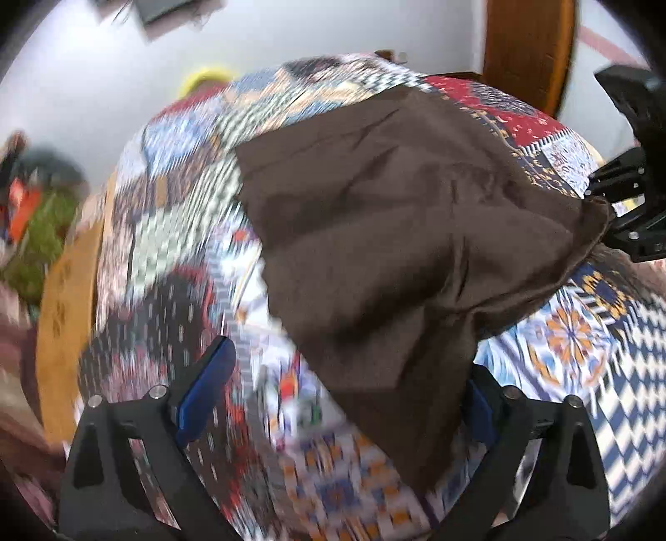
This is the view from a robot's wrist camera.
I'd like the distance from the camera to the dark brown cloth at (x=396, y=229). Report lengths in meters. 0.129 m.
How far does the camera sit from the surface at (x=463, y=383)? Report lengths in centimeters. 8.5 cm.
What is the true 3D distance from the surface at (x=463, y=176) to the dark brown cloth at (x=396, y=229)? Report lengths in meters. 0.105 m.
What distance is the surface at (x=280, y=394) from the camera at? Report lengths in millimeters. 128 mm.
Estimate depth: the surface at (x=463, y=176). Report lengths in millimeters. 180 mm.
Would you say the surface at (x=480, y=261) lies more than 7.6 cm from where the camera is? Yep.
